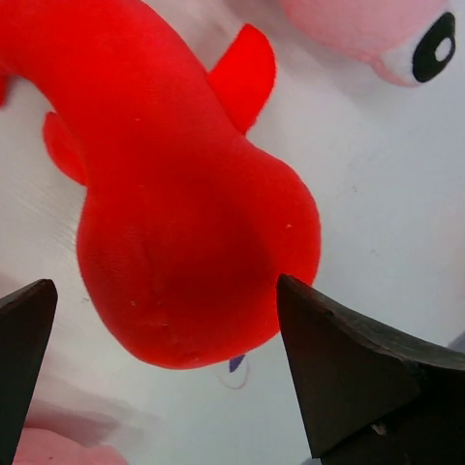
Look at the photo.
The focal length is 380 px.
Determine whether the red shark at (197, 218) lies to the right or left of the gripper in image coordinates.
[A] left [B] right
[B]
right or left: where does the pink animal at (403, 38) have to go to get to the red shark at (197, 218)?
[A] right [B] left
[B]
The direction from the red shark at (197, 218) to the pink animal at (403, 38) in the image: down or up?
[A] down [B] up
[B]
